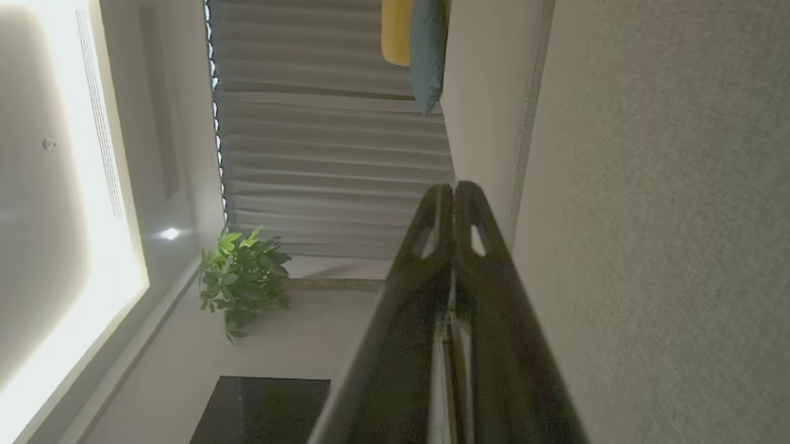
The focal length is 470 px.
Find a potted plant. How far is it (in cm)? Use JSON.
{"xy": [241, 279], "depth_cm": 349.4}
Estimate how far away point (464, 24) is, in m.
1.170
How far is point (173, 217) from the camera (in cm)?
397.5
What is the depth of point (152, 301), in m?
3.663
